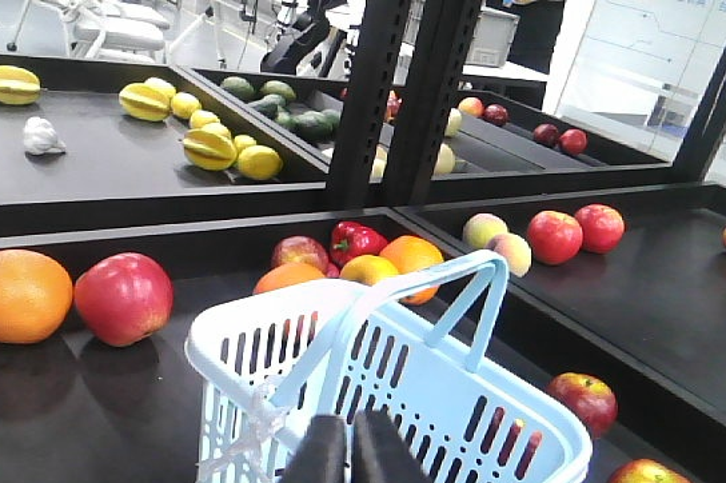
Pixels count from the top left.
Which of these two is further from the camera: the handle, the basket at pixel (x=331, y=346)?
the handle
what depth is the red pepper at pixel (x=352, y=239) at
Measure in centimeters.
94.2 centimeters
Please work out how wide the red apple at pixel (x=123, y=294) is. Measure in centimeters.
9.5 centimeters
